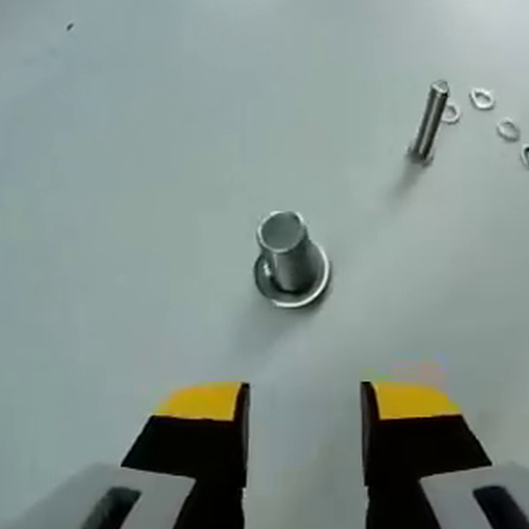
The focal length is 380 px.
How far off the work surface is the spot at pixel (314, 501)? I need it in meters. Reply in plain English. Its height is 0.000 meters.
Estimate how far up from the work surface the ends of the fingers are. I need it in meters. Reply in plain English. I'd estimate 0.060 meters.
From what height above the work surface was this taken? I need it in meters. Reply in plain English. It's 0.193 meters up.
